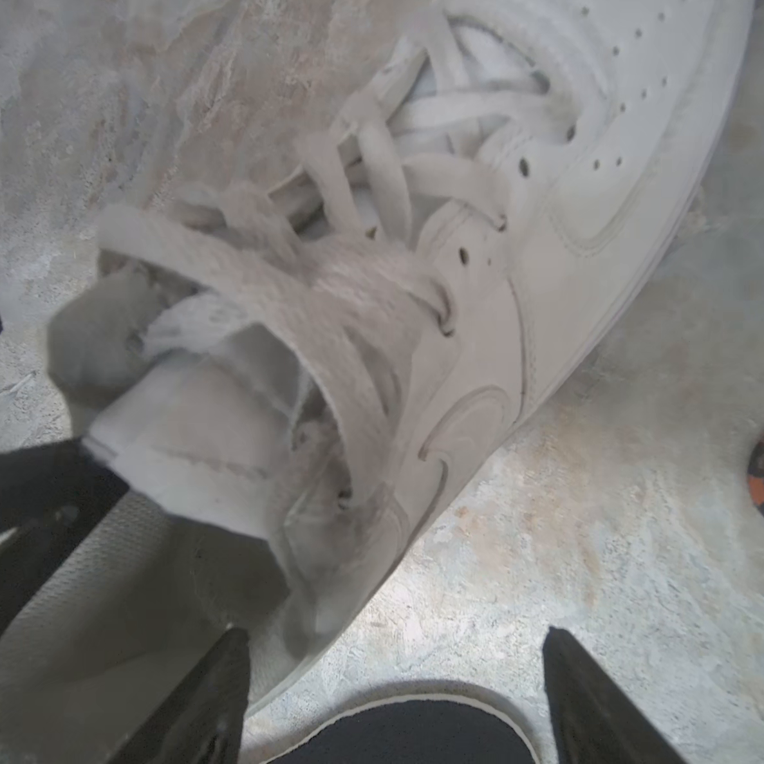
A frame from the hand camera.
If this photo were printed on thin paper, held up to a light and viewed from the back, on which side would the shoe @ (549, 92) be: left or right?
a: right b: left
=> b
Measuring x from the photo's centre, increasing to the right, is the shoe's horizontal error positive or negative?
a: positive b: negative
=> a
